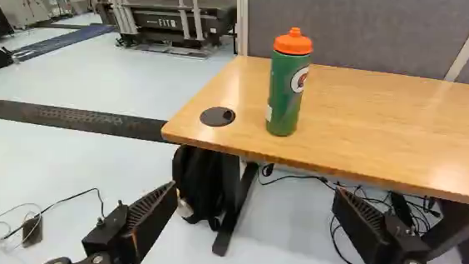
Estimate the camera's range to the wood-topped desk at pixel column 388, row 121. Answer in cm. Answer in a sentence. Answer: The wood-topped desk at pixel column 388, row 121 is at a depth of 50.6 cm.
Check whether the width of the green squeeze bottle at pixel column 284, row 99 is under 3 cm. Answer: Nope.
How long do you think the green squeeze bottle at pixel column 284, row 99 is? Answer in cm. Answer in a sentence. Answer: The object referred to as the green squeeze bottle at pixel column 284, row 99 is roughly 21.0 cm long.
